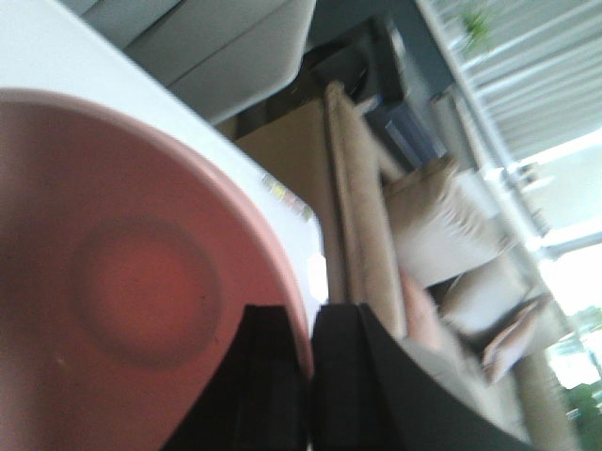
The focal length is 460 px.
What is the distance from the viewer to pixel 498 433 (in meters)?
0.066

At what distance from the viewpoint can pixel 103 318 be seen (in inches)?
6.37

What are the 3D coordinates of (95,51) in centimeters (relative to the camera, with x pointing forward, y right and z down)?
(55.7, -24.1, -19.5)

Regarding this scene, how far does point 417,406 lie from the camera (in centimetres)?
7.1

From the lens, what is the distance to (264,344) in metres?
0.092

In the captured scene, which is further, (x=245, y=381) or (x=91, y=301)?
(x=91, y=301)

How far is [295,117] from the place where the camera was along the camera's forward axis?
1.663 meters

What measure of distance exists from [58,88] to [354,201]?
101.1cm

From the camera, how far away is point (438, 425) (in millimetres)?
68

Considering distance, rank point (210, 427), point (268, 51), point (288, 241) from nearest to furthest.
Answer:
point (210, 427) < point (288, 241) < point (268, 51)

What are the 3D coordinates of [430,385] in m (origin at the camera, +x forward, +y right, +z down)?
(0.077, 0.022, 0.028)

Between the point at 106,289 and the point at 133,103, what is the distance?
47.1 cm

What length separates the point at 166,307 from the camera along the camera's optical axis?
0.528 ft

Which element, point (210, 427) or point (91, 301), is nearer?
point (210, 427)

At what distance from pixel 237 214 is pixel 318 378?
0.147 feet

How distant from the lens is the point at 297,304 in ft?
0.333

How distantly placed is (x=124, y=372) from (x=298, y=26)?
3.160 feet

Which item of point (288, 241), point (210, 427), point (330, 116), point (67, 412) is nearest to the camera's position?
point (210, 427)

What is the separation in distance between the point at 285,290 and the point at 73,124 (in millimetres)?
73

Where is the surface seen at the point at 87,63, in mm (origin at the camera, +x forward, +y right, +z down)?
(537, -242, -174)

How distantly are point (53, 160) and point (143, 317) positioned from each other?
6.0 cm

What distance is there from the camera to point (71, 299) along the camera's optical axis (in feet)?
0.523

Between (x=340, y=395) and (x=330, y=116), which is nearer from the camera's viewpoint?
(x=340, y=395)
